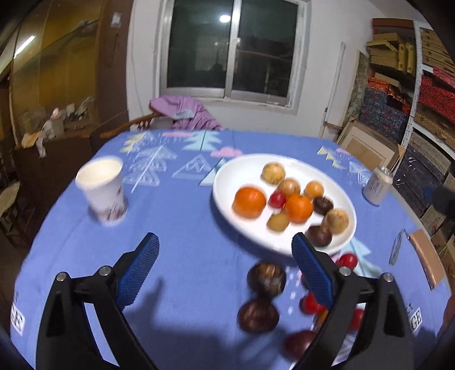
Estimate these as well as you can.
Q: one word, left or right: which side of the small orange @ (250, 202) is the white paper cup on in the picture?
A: Left
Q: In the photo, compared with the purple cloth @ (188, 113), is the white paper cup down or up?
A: Down
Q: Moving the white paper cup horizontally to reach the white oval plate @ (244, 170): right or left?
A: Right
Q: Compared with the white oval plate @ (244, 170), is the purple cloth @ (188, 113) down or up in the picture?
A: Up
